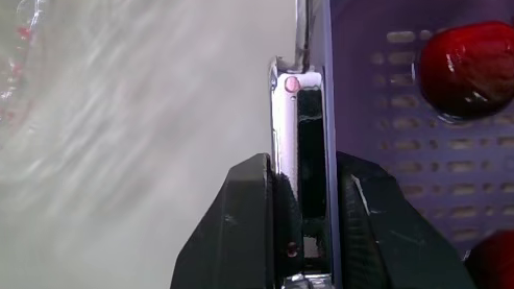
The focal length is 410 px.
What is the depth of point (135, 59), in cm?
16.3
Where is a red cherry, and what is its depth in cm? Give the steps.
Pixel: (472, 70)
Endpoints: (465, 26), (483, 115)
Apparent size = √((483 − 465)² + (115 − 26)²) = 91 px
Physical size ≈ 2.9 cm
Distance from the camera = focal length × physical size ÷ apparent size = 410 × 2.9 ÷ 91 = 13.1 cm
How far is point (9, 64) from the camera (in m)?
0.164
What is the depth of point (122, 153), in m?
0.161
